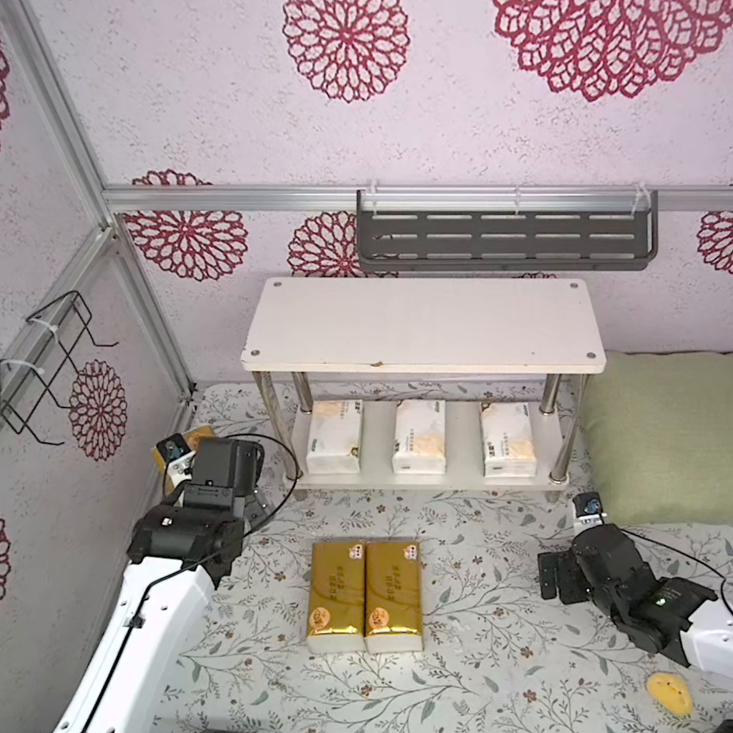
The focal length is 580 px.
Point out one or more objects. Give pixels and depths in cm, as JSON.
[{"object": "green cushion", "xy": [675, 438], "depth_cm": 98.2}, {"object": "white two-tier shelf", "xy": [389, 384], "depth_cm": 124.9}, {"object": "yellow sponge", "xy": [672, 691], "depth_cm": 82.0}]
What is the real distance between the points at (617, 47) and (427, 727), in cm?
98.8
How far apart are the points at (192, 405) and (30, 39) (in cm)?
66.0
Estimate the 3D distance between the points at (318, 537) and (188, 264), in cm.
55.2
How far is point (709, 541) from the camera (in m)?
1.00
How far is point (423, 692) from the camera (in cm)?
84.5
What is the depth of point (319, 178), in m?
0.94
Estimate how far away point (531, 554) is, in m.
0.99
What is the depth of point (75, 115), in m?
0.85
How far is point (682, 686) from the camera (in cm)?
82.5
